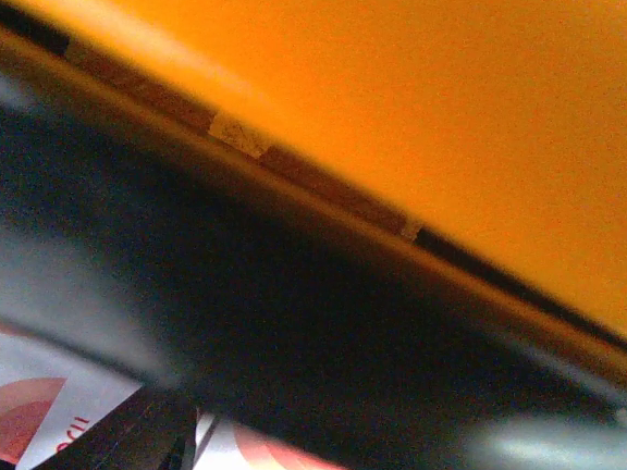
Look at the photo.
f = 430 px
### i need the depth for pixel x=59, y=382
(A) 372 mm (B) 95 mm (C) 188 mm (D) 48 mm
B

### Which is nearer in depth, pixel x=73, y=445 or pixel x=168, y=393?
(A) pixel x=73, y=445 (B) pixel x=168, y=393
A

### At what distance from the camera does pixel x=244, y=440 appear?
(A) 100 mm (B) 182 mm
A

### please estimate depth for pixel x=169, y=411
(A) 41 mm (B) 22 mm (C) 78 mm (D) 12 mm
C

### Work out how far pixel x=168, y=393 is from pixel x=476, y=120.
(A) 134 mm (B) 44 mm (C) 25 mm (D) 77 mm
D

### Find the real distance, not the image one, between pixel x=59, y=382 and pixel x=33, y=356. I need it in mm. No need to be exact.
8 mm

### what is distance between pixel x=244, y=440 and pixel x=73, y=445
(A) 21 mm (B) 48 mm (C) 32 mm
B

